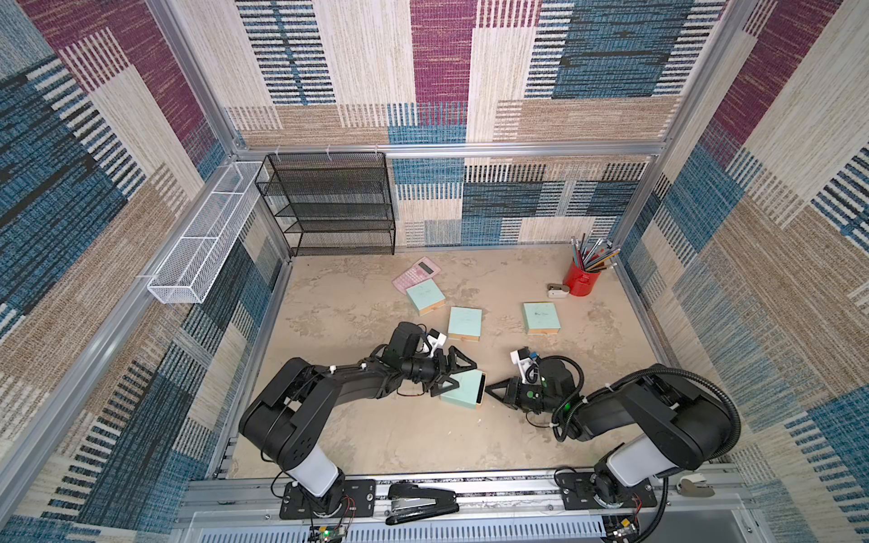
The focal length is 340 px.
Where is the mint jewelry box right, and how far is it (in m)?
(540, 318), 1.007 m
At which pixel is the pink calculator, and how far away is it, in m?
(423, 269), 1.147 m
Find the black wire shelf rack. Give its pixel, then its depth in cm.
(316, 200), 110.7 cm
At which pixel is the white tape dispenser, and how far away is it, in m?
(554, 291), 1.084 m
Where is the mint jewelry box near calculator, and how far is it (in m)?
(425, 297), 1.059 m
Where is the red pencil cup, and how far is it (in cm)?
(580, 282), 103.9 cm
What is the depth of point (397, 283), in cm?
112.2
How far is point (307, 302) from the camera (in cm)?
109.8
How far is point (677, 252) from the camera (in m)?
0.956
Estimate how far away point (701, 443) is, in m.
0.445
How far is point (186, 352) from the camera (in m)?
0.771
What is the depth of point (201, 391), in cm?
81.6
